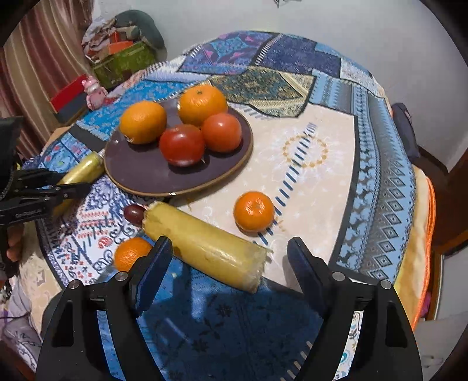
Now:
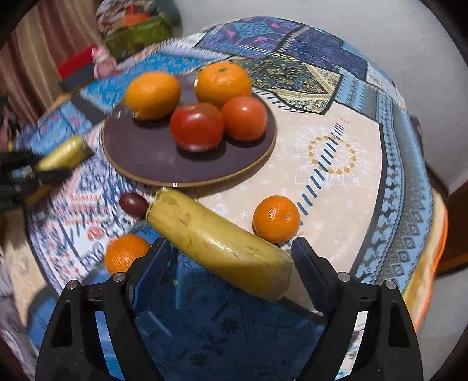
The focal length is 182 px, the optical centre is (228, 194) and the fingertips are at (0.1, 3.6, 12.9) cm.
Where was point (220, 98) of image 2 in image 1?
[200, 118]
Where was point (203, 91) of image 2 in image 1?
[185, 113]
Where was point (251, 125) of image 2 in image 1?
[228, 138]
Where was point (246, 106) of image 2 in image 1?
[221, 122]
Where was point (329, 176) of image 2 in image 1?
[303, 170]
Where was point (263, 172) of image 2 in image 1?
[243, 176]
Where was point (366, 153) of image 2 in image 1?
[338, 144]
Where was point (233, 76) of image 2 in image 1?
[209, 96]
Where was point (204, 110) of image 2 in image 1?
[186, 130]
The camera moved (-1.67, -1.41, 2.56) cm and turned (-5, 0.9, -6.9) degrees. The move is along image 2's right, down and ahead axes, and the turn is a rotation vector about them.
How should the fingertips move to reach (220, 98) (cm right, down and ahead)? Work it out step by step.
In image 1: (200, 118)
Lens distortion: too large to triangulate
Depth ≈ 17.2 cm
Right of the camera ≈ -0.9 cm
Down from the camera ≈ -10.1 cm
Offset = (right, down, depth) - fingertips = (-0.9, -10.1, 17.2) - (0.1, 3.6, 12.9) = (-1.0, -13.7, 4.3) cm
Between the fingers? no
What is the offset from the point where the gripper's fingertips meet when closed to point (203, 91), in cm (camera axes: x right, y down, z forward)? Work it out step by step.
In image 1: (185, 113)
Lens distortion: large, but it mostly cancels out here
With the camera's turn undone = (185, 113) rotated by (5, -0.9, 6.9) degrees = (191, 88)
Parallax in x = 191 - 203 = -12 px
Pixels from centre = 191 - 228 = -37 px
Depth = (focal length × move right - pixels from centre × move ahead) / parallax = (182 × (-1.67) - (-37) × 2.56) / (-12) = (-303.94 - (-94.72)) / (-12) = -209.22 / (-12) = 17.4 cm
Right of the camera ≈ -2.8 cm
Down from the camera ≈ -11.2 cm
Offset = (right, down, depth) - fingertips = (-2.8, -11.2, 17.4) - (0.1, 3.6, 12.9) = (-2.9, -14.8, 4.5) cm
Between the fingers? no
